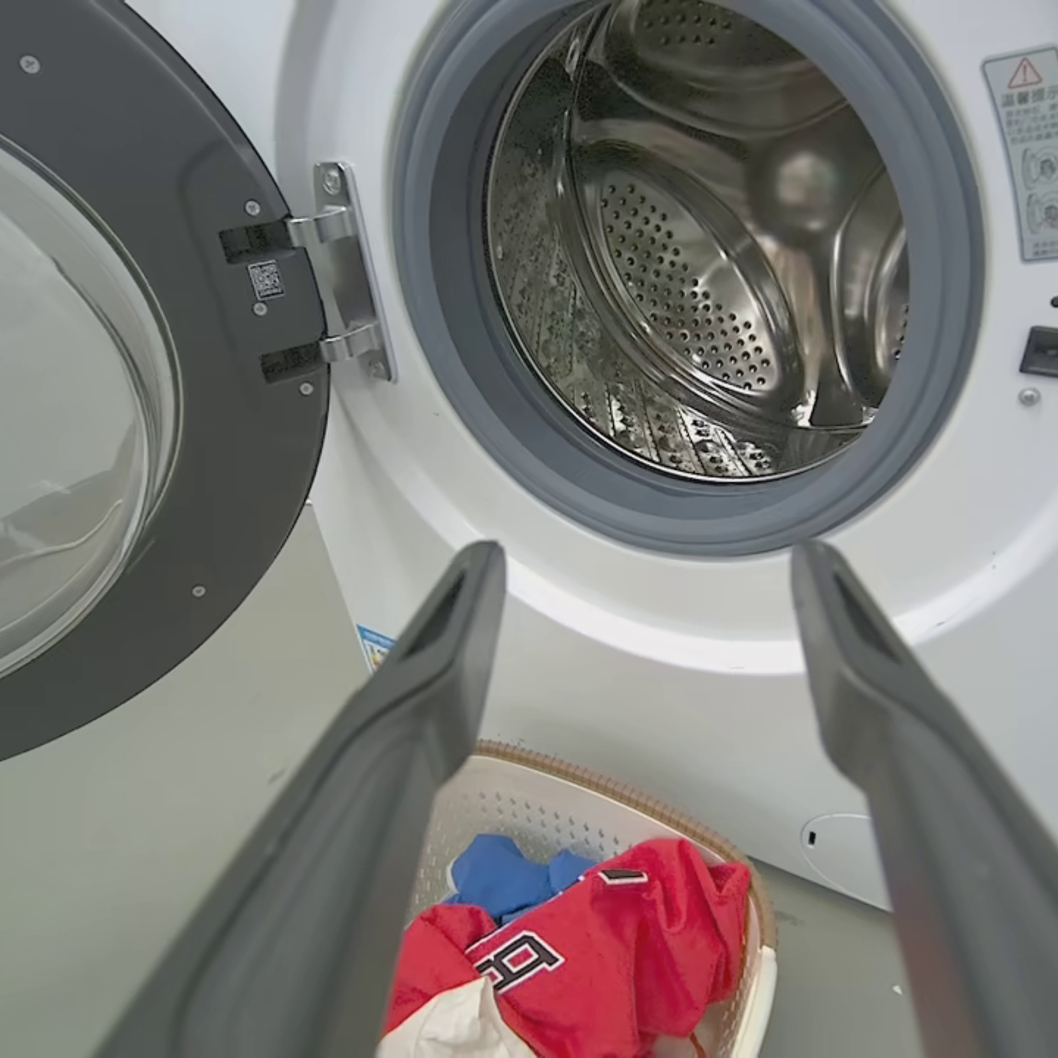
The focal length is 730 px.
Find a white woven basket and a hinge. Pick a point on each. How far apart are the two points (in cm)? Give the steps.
White woven basket: pixel (519, 795), depth ~ 57.0 cm
Hinge: pixel (324, 232), depth ~ 44.7 cm
Offset in the image plane ~ 40.7 cm
Depth offset = 57.0 - 44.7 = 12.3 cm
Total distance = sqrt(offset in the image plane**2 + depth offset**2) = sqrt(40.7**2 + 12.3**2) = 42.5 cm
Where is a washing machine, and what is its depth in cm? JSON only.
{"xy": [650, 288], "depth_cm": 79.4}
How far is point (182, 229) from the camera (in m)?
0.390
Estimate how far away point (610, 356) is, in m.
0.766
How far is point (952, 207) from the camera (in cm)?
31.2
